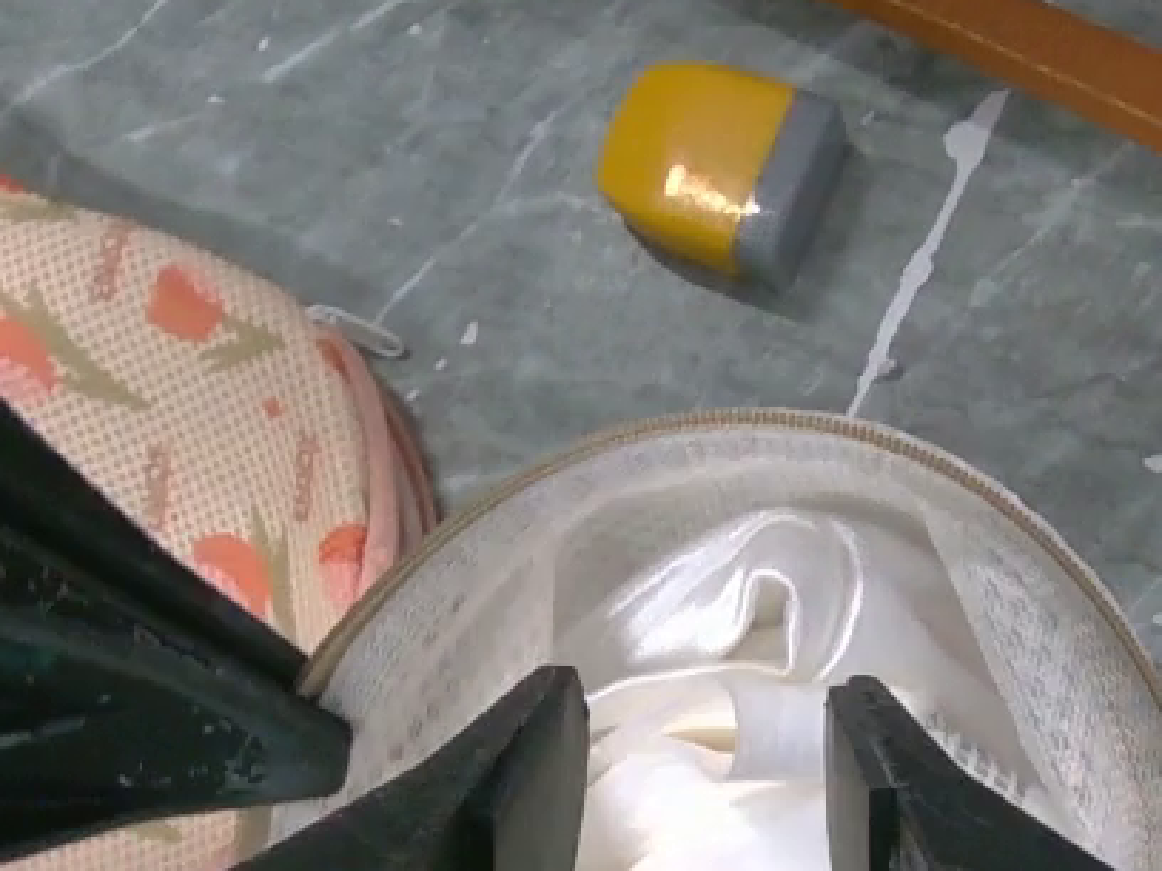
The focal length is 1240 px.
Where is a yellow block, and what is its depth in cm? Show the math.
Location: (699, 115)
Edges: (659, 247), (715, 67)
Size in pixels = √((715 − 659)² + (247 − 67)²) = 189 px
Actual size ≈ 4.4 cm
Depth = focal length × actual size ÷ size in pixels = 1240 × 4.4 ÷ 189 = 28.9 cm
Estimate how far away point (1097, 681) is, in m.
0.164
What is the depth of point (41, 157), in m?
0.357
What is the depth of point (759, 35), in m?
0.316
